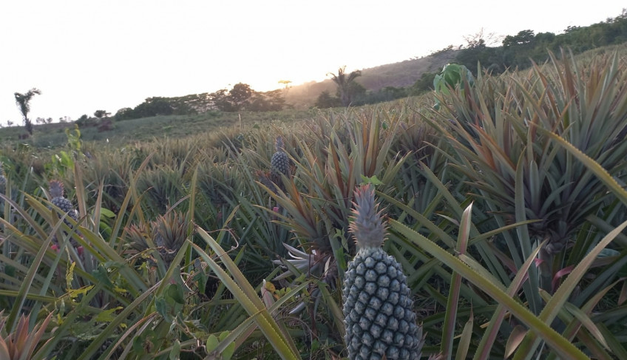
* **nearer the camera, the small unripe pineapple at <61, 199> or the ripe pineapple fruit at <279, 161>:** the small unripe pineapple
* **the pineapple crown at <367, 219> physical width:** 0.07 m
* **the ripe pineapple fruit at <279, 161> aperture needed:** 0.10 m
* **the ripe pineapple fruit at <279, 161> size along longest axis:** 0.23 m
